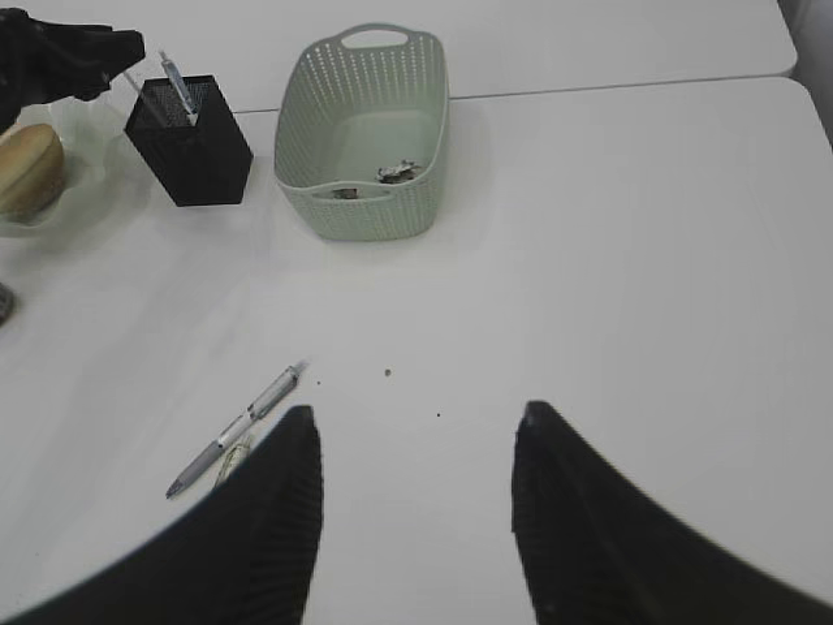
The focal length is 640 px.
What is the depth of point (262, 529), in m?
0.080
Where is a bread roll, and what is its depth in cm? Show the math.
Location: (30, 152)
Edge pixels: (31, 126), (31, 216)
Apparent size = 216 − 126 = 90 px
Real size ≈ 9.6 cm
Distance from the camera = focal length × real size ÷ apparent size = 640 × 9.6 ÷ 90 = 68.3 cm
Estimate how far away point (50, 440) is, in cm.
55.5
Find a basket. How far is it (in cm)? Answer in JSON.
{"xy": [366, 110], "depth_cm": 71.4}
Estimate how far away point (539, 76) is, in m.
0.714
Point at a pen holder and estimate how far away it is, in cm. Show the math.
Location: (201, 162)
Edge pixels: (148, 165), (235, 120)
Apparent size = √((235 − 148)² + (165 − 120)²) = 98 px
Real size ≈ 9.6 cm
Distance from the camera = focal length × real size ÷ apparent size = 640 × 9.6 ÷ 98 = 62.7 cm
